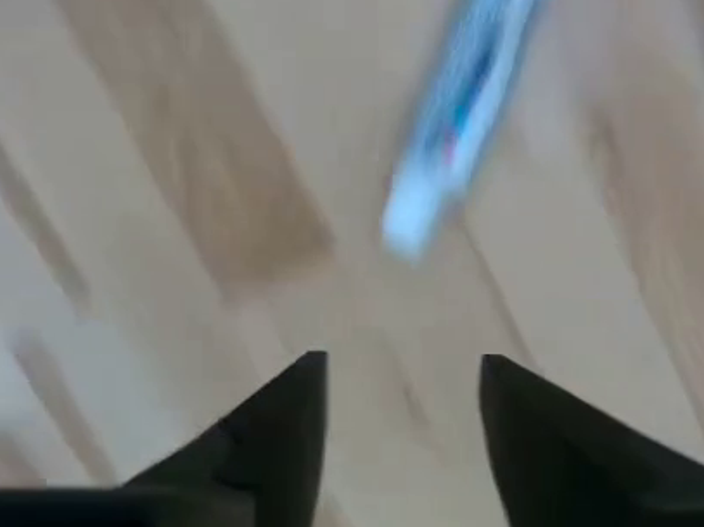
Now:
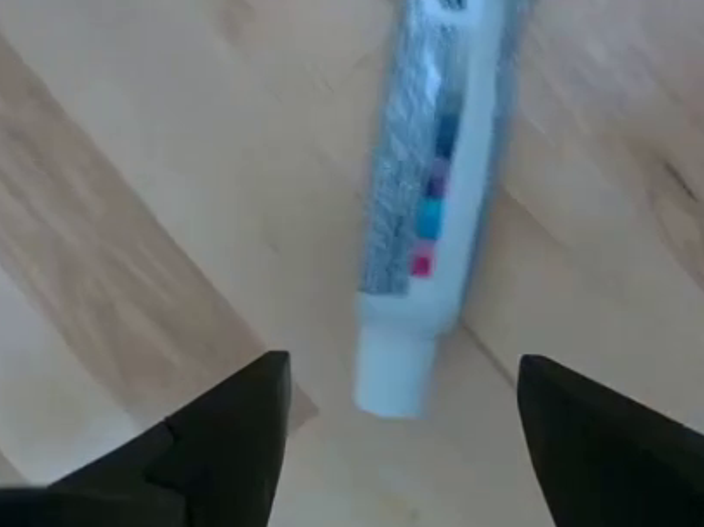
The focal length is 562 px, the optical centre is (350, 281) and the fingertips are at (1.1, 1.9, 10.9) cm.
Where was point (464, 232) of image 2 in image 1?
[481, 129]
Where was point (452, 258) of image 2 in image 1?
[467, 146]
